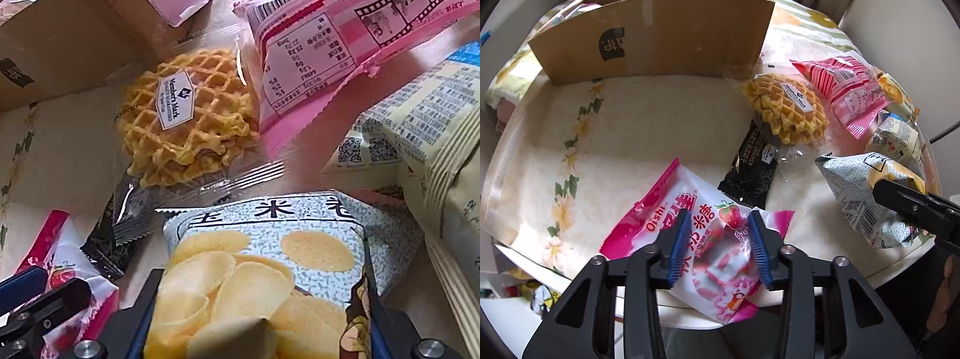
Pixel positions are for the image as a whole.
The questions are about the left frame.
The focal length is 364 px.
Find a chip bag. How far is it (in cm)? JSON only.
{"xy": [255, 291], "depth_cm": 8.8}
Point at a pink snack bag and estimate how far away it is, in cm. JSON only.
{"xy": [344, 20], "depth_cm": 13.8}
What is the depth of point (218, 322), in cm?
8.0
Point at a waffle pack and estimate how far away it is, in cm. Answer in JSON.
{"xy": [187, 114], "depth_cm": 18.6}
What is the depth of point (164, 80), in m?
0.206
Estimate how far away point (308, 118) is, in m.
0.145
